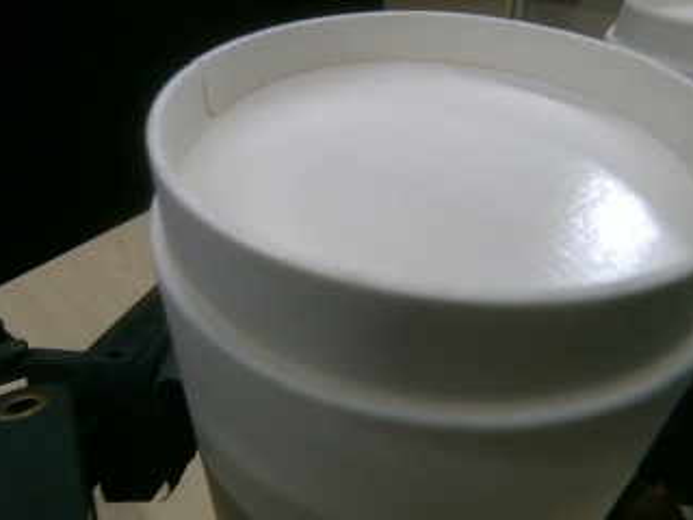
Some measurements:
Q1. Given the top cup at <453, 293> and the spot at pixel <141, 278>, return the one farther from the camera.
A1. I think the spot at pixel <141, 278>.

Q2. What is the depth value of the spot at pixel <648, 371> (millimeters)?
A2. 51 millimeters or so.

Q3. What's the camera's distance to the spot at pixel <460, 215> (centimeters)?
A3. 6.8 centimeters.

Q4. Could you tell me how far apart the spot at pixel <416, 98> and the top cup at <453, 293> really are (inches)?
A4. Looks like 2.2 inches.

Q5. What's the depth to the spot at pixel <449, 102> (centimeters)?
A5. Roughly 8.6 centimeters.

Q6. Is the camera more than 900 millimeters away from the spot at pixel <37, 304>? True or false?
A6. false

